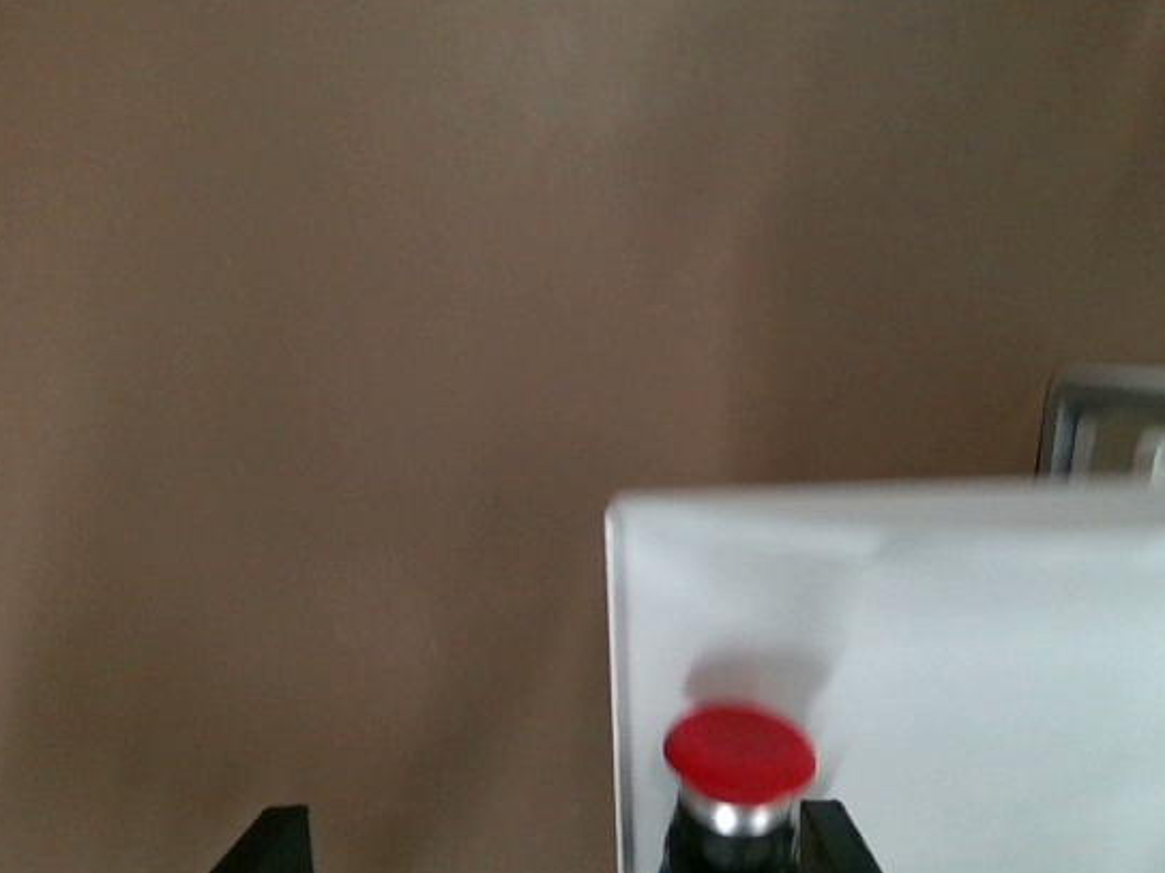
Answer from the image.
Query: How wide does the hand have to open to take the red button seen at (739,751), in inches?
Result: ~1.6 in.
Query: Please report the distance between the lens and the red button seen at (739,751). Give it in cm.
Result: ~22.1 cm.
